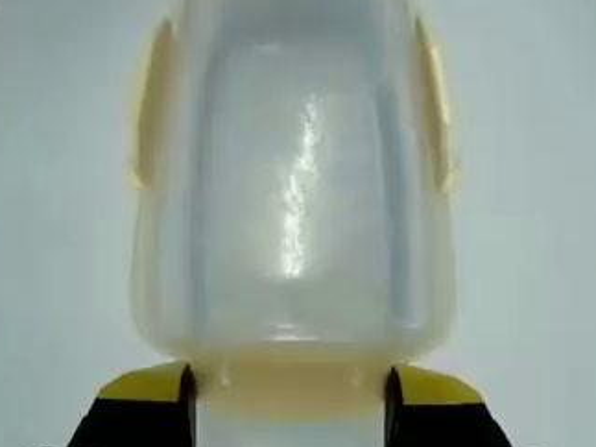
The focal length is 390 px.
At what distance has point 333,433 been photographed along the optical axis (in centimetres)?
17.6

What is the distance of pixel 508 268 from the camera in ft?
0.633

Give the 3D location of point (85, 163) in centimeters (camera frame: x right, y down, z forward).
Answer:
(-12.5, -3.4, 20.4)

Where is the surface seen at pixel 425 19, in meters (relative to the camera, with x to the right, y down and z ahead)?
(0.086, -0.134, 0.226)

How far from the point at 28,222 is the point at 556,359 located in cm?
32.2

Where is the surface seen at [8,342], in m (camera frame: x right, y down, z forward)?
(-0.173, 0.076, 0.181)

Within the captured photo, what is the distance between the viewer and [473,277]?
0.630 ft

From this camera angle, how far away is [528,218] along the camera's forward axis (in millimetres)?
199

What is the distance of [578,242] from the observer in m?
0.196

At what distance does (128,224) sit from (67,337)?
2.92 inches

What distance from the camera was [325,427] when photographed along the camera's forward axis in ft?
0.579

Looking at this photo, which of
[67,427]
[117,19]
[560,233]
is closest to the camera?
[67,427]

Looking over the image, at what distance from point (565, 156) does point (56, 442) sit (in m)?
0.357

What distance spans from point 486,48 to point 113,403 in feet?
0.899

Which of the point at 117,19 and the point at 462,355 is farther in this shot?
the point at 117,19

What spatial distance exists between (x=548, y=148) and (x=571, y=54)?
9.7 cm

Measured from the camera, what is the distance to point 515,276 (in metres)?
0.192

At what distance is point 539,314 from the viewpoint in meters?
0.187

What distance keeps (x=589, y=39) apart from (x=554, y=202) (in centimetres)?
16.4

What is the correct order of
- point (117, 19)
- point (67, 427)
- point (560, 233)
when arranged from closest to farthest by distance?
point (67, 427)
point (560, 233)
point (117, 19)

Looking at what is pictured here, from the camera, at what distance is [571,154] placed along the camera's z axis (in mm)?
207

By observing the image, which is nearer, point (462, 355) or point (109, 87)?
point (462, 355)

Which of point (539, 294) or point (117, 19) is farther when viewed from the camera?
point (117, 19)
